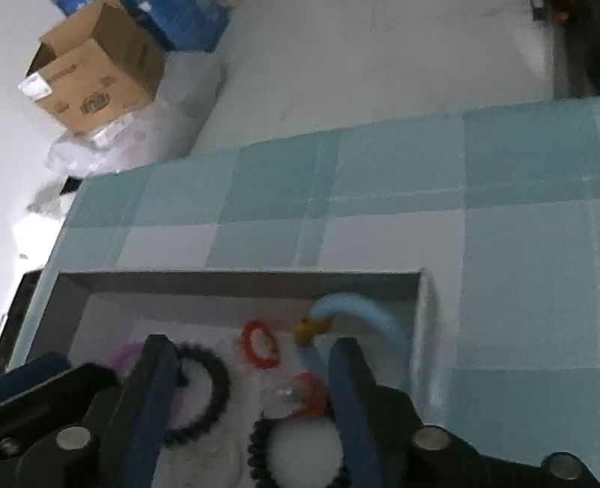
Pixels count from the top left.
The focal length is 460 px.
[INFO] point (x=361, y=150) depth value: 254 millimeters
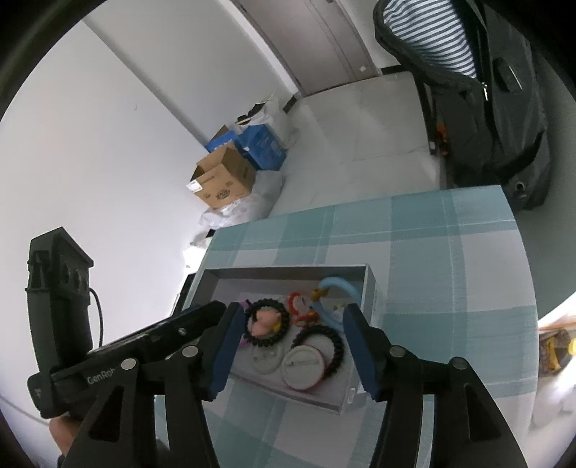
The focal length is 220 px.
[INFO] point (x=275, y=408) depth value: 170 millimeters
